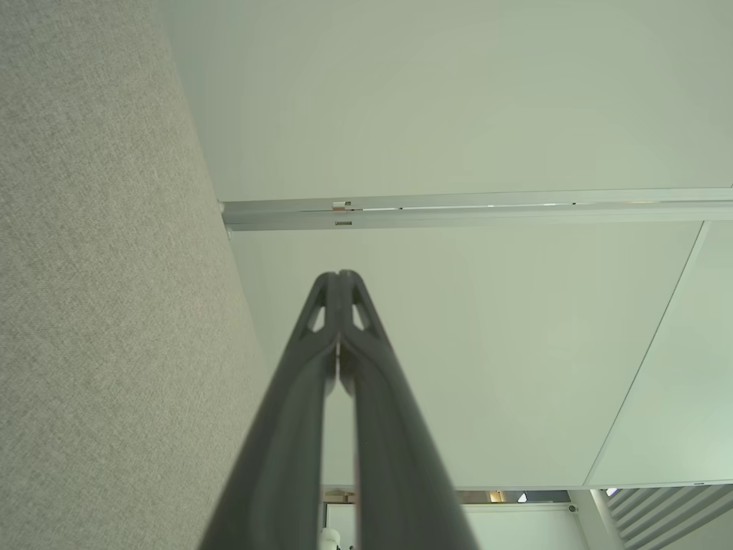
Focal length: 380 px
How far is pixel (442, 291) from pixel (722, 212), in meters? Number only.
0.547
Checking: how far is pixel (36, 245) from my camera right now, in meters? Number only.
0.146
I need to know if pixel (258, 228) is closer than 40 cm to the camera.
nope
